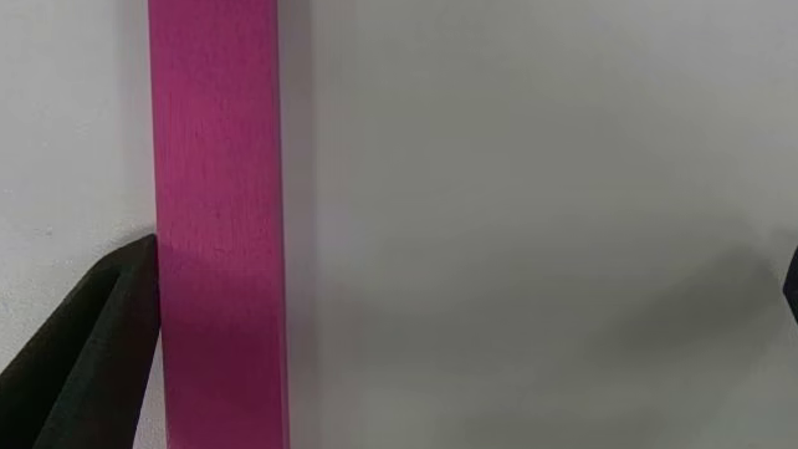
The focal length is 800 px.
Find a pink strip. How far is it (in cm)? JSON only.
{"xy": [223, 111], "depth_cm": 11.4}
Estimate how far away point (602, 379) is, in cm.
12.8
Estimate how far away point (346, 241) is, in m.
0.126
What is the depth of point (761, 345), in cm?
12.9
